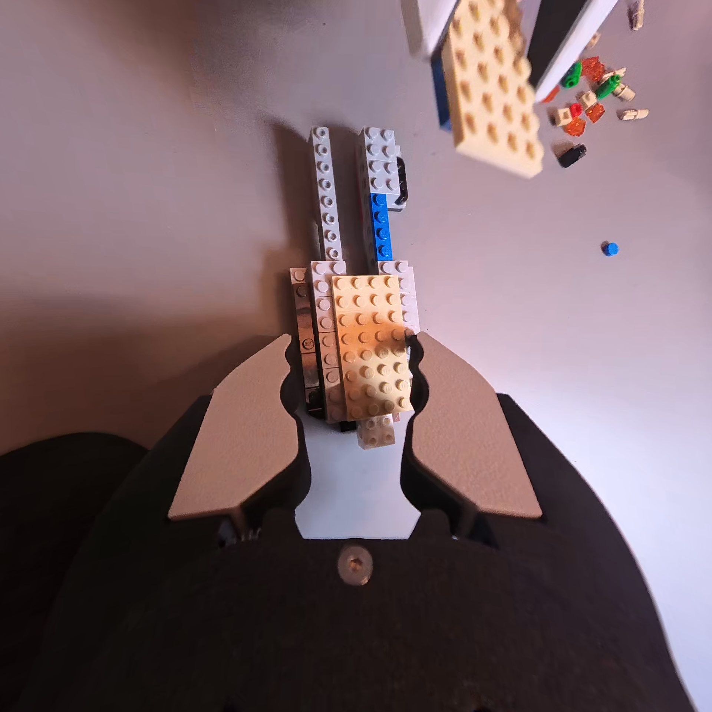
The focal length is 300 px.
1. Now find how far the blue round stud at (610, 248) is from the brick assembly at (323, 308). Give it in cm. Answer in JSON.
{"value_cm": 18.7}
2. Now find how far the spot at pixel (145, 237) is from the spot at pixel (437, 248). Give it in cm. Answer in JSON.
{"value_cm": 14.8}
3. Now find how far the spot at pixel (14, 50) is from the spot at pixel (441, 399). Give it in cm. Answer in JSON.
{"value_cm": 23.4}
4. Now find how far the spot at pixel (659, 447) is from the spot at pixel (309, 267). Give it in cm. Answer in JSON.
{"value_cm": 24.6}
5. Distance of the brick assembly at (323, 308) from the lens? Give it in cm. Answer in JSON.
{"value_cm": 13.4}
6. How far away does the blue round stud at (610, 248) sit from the point where this was shot? Give it in cm. Answer in JSON.
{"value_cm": 18.7}
7. I want to know how far the spot at pixel (441, 399) is from the camera. Give it in cm. Answer in JSON.
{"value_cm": 9.0}
